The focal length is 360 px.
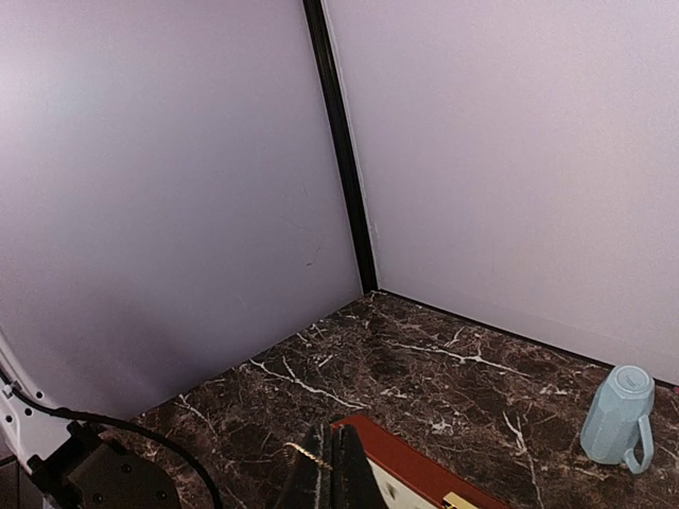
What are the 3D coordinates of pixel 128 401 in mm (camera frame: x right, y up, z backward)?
(-407, -296, -620)

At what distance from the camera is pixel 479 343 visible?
60.6cm

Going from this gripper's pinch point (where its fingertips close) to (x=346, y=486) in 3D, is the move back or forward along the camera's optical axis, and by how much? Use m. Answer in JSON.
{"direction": "back", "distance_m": 0.030}

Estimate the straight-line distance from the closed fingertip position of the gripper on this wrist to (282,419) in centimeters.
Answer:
49.1

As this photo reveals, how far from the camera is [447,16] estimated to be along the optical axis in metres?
0.497

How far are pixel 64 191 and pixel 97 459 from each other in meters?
0.521

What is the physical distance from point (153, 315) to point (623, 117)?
840 mm

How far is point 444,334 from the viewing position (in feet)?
2.161

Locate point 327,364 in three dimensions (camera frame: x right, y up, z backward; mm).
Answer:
(-4, -200, -650)

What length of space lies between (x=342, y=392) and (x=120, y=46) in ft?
2.377

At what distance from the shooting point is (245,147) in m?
0.697

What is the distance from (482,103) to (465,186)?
0.504ft

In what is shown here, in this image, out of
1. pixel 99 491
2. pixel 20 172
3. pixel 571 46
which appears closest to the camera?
pixel 99 491

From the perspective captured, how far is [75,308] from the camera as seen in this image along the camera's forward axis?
0.543 metres

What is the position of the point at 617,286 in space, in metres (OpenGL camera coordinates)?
(0.440, -0.048, -0.433)

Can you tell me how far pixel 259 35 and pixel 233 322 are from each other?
0.615 meters

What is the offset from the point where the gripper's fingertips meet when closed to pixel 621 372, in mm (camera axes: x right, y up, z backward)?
(335, -83, -216)

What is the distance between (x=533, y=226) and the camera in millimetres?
530

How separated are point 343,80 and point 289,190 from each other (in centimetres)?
28.3

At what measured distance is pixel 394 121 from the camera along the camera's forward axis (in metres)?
0.690

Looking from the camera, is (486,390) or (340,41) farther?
(340,41)

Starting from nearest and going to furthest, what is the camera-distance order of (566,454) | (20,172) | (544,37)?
1. (566,454)
2. (544,37)
3. (20,172)

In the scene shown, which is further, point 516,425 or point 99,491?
point 516,425

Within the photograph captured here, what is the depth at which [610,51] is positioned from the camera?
1.070 ft

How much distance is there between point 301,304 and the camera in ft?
2.759

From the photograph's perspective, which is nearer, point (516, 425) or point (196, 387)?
point (516, 425)

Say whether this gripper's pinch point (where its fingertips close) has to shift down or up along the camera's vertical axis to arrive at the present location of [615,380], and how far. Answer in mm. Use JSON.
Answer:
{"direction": "down", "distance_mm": 89}
